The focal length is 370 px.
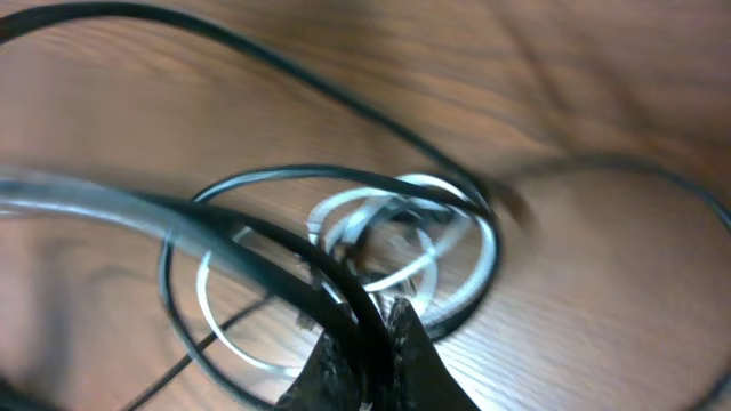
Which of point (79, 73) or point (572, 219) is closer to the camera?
point (572, 219)

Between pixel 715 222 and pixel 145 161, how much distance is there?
1.316 ft

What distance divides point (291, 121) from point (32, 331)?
361 millimetres

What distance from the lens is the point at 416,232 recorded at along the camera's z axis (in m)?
0.230

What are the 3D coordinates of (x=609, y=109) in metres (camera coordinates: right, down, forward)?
(0.132, -0.051, 0.196)

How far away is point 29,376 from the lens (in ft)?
1.225

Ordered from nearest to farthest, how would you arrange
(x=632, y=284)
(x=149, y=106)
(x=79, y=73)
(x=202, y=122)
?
(x=632, y=284) < (x=202, y=122) < (x=149, y=106) < (x=79, y=73)

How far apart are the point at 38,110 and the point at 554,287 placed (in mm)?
536

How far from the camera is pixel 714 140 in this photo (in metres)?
0.177

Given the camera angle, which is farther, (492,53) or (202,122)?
(202,122)

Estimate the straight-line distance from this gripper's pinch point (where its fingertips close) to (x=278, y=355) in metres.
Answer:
0.190

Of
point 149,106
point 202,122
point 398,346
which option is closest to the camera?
point 398,346

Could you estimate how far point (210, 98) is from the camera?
12.21 inches

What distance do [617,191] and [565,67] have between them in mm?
74

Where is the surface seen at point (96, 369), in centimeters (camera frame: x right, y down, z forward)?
(-24.3, 15.1, 33.5)

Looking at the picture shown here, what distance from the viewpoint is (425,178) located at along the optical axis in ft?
0.759

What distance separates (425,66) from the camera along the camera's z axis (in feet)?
0.783

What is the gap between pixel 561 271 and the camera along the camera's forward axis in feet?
0.647

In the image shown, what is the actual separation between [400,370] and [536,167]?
0.581 ft

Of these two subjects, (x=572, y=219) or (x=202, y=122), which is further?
(x=202, y=122)

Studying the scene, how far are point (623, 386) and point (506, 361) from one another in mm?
54

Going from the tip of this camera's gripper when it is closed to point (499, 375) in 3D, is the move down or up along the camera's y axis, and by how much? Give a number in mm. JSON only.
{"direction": "down", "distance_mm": 60}

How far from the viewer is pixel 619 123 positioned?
0.634 ft

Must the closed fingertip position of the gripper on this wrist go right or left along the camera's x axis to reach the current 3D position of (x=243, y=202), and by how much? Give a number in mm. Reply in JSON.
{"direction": "left", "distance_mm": 91}

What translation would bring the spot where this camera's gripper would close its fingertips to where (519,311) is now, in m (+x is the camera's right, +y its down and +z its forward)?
(0.087, 0.024, 0.109)

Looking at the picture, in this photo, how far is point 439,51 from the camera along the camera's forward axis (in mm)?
236

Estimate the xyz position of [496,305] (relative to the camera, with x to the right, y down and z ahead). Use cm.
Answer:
(7.6, 5.7, 20.8)
